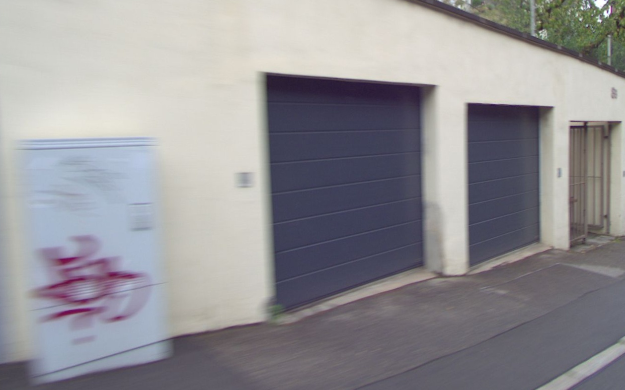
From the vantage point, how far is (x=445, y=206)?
614 cm

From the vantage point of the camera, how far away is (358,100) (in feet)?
17.8

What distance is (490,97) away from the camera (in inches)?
259

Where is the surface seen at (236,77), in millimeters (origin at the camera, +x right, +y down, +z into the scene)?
(-646, -982, 4311)

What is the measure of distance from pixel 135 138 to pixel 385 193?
311 cm

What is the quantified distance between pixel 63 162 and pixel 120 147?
1.14ft

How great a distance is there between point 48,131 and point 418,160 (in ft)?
13.4

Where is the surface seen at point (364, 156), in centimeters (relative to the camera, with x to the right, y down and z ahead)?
(60, -42, 555)

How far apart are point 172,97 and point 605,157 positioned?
9267 millimetres

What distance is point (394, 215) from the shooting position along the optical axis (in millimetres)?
5907

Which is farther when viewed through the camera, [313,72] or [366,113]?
[366,113]

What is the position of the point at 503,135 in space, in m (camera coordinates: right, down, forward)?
(2.89, -0.86, 7.21)

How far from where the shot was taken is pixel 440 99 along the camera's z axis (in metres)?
5.96

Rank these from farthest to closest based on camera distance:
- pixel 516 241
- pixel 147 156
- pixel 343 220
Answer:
pixel 516 241 > pixel 343 220 > pixel 147 156

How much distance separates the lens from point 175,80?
401 cm

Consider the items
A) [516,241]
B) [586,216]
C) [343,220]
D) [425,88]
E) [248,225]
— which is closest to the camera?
[248,225]

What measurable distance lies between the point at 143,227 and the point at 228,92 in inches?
53.2

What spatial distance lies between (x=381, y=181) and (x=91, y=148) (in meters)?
3.26

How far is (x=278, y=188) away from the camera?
15.8ft

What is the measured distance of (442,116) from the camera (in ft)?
19.7

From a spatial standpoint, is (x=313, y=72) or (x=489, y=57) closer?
(x=313, y=72)

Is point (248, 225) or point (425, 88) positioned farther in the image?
point (425, 88)

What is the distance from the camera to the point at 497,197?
23.5 feet
